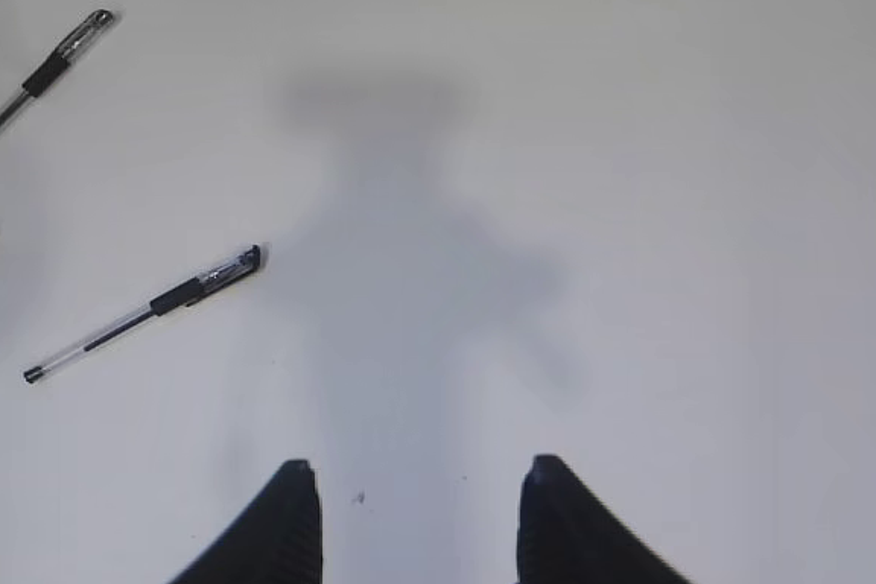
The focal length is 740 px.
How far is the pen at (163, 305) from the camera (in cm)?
42.2
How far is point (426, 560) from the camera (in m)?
0.388
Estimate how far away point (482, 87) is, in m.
0.420
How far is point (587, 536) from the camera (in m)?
0.091
